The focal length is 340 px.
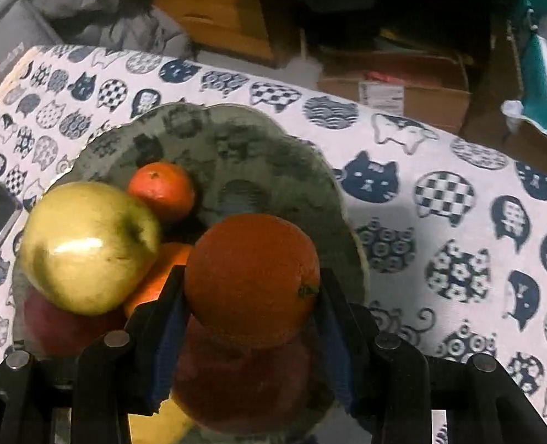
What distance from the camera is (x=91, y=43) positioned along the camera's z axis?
60.0cm

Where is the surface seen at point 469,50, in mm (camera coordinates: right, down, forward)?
(371, -305, 494)

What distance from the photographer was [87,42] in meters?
0.593

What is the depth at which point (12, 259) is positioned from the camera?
0.862 ft

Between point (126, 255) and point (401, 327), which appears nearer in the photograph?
point (126, 255)

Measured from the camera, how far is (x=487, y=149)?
0.200 metres

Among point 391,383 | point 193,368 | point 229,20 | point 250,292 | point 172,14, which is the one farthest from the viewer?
point 172,14

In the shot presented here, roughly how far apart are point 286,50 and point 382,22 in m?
0.233

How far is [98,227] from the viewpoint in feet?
0.431

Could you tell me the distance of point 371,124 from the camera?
22.4 cm

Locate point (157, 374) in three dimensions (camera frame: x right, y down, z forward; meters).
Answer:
(-0.027, 0.038, 0.073)

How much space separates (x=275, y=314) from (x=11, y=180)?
1.187 ft

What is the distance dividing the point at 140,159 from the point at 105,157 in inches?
1.18

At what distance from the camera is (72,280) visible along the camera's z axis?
128mm

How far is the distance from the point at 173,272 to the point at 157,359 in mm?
40

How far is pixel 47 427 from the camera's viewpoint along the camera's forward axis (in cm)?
5.4

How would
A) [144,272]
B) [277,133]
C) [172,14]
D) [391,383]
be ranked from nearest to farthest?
[391,383], [144,272], [277,133], [172,14]

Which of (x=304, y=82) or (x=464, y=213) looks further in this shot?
(x=304, y=82)

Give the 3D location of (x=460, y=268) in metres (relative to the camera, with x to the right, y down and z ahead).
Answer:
(0.109, 0.029, 0.177)

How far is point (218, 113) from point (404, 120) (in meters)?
0.139

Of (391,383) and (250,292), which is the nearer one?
(391,383)

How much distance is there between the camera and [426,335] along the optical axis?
6.62 inches

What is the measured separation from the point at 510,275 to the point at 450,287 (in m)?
0.045
